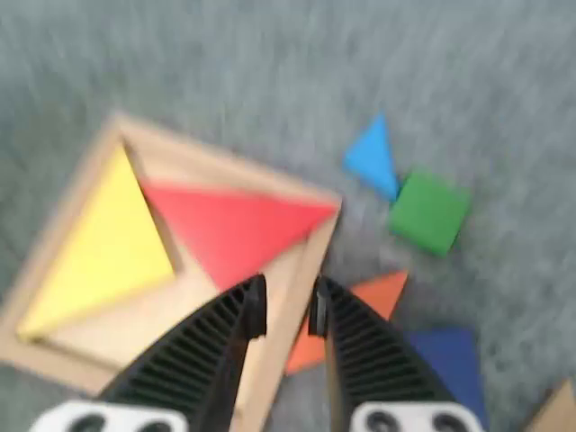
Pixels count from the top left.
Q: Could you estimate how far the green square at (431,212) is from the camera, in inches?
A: 8.0 in
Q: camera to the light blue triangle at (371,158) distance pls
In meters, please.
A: 0.204 m
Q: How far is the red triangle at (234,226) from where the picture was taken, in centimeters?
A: 18.8 cm
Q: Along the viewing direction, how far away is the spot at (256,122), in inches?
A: 8.2 in
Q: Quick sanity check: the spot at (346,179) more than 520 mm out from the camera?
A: No
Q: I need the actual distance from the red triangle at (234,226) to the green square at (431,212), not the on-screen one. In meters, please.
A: 0.097 m
